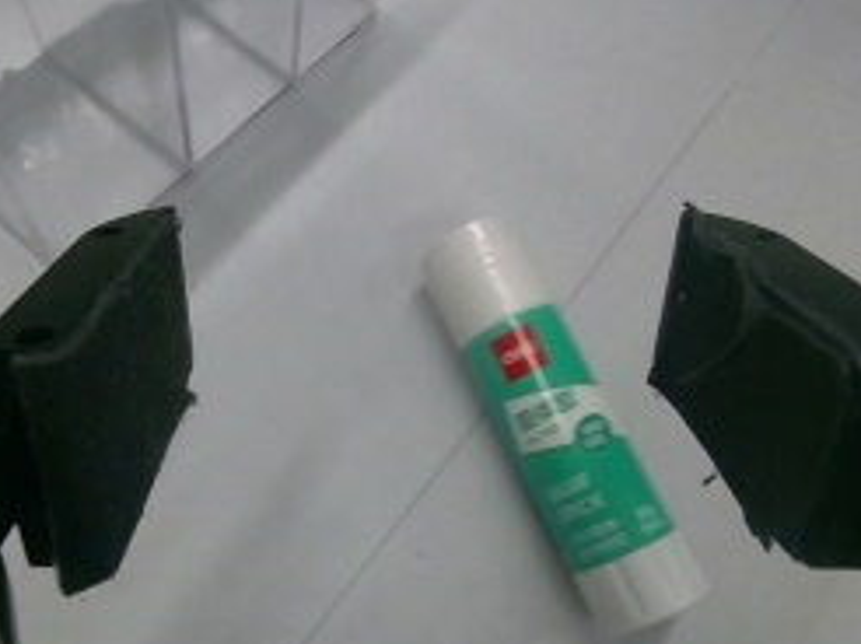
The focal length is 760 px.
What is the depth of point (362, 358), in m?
0.193
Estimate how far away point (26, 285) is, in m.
0.188
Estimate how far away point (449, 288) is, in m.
0.182
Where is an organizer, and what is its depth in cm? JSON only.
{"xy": [78, 43], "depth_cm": 14.1}
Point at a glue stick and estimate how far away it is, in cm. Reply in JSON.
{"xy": [624, 551], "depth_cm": 15.9}
